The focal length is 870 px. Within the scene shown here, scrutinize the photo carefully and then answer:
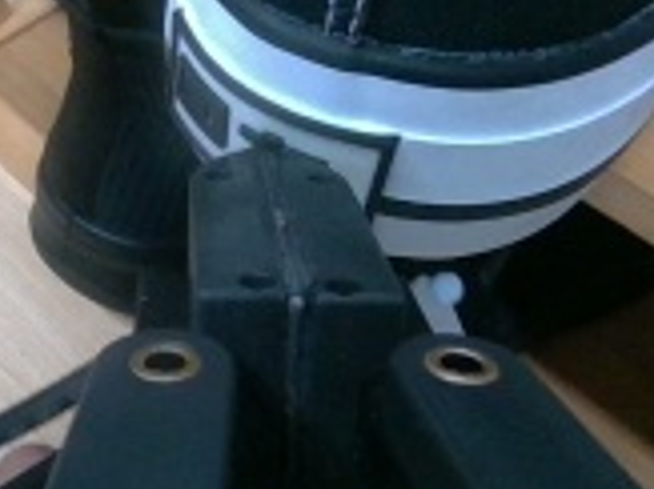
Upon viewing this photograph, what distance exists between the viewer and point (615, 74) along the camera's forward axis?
131 millimetres

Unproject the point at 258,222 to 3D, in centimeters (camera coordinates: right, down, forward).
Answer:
(-0.8, -0.2, 9.4)

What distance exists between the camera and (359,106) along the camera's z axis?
0.110 m

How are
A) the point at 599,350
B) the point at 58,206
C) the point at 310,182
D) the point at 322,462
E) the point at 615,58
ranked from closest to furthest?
the point at 322,462 → the point at 310,182 → the point at 615,58 → the point at 58,206 → the point at 599,350

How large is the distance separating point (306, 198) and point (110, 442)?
0.044m

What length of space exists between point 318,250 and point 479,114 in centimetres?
4.9

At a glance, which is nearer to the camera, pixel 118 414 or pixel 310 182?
pixel 118 414

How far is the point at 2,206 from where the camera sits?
0.349 m

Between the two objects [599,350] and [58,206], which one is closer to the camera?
[58,206]

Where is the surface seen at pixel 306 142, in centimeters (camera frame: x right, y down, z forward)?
(-0.3, -1.4, 12.0)

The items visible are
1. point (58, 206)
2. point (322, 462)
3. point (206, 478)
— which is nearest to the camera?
point (206, 478)

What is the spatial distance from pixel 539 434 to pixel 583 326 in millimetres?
274

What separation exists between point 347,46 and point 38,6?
34.5 cm

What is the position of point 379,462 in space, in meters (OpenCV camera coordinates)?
(0.004, 0.020, 0.083)

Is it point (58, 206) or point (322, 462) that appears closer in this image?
point (322, 462)

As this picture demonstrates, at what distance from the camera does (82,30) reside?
0.232m

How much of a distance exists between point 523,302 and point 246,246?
223 millimetres

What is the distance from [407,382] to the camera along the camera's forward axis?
0.249 ft

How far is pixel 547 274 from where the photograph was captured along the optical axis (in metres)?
0.301

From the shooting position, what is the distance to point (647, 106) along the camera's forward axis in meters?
0.141

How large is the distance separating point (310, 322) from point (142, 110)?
0.617 ft

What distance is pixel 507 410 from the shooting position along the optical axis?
7.3 centimetres

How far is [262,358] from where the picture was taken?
0.274ft
